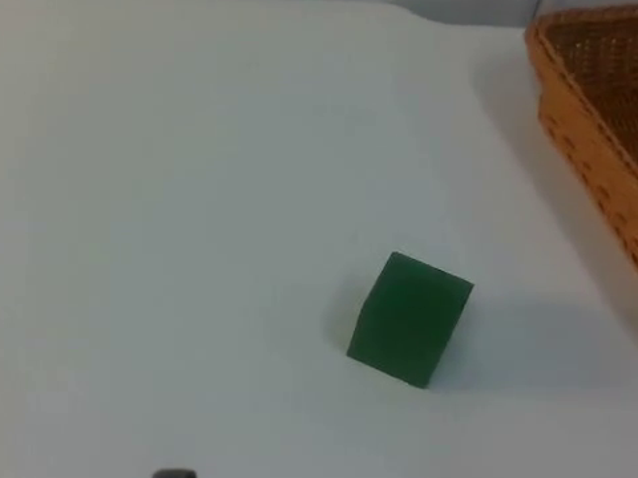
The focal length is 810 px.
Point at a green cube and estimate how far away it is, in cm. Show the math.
Location: (416, 302)
Opposite edges: (384, 372), (431, 267)
Size in the image = √((431 - 384)² + (372 - 267)²) = 115 px
True size ≈ 6.6 cm
Distance = focal length × true size / size in the image = 810 × 6.6 / 115 = 46.5 cm
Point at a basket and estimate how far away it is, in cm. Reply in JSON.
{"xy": [584, 52], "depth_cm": 61.3}
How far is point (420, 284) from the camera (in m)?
0.455
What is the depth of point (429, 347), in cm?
44.5
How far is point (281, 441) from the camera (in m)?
0.448
